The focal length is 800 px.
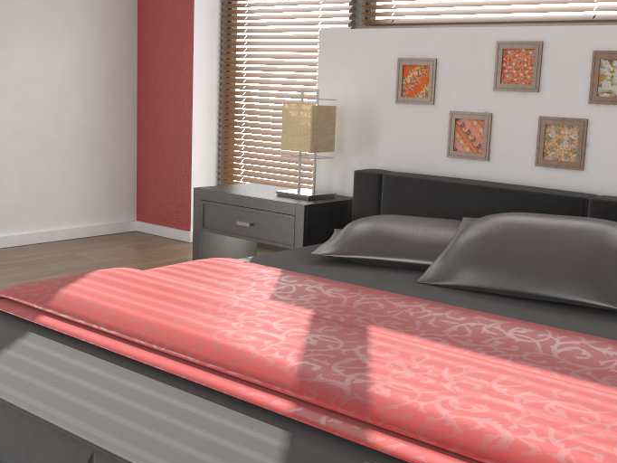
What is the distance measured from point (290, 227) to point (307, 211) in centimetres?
11

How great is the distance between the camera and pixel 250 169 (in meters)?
4.61

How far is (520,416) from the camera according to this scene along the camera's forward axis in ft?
4.53

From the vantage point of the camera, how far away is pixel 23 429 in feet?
4.81

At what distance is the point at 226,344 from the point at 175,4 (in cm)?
334

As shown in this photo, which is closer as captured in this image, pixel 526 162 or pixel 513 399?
pixel 513 399

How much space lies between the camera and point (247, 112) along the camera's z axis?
4589mm

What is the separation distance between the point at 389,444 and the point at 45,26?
3.74m

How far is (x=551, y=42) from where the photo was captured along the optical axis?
10.2ft

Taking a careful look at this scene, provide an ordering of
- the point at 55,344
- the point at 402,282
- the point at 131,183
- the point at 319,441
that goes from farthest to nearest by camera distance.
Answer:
the point at 131,183 > the point at 402,282 > the point at 55,344 > the point at 319,441

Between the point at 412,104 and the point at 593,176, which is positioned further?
the point at 412,104

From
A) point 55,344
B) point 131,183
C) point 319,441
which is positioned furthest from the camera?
point 131,183

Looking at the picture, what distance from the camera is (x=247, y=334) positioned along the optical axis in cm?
180

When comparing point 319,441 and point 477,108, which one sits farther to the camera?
point 477,108

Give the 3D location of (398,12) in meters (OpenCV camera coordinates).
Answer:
(0.44, -1.07, 3.88)

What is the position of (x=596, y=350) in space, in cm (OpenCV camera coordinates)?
(66, 27, 180)

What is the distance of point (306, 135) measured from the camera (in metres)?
3.57

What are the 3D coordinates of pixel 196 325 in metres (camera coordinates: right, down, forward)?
(-0.25, 0.21, 1.85)

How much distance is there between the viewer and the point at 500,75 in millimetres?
3245

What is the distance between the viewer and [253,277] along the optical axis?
8.00 ft

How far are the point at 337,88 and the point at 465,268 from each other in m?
1.58

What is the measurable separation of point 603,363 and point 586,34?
1.69m

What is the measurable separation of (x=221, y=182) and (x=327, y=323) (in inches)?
117
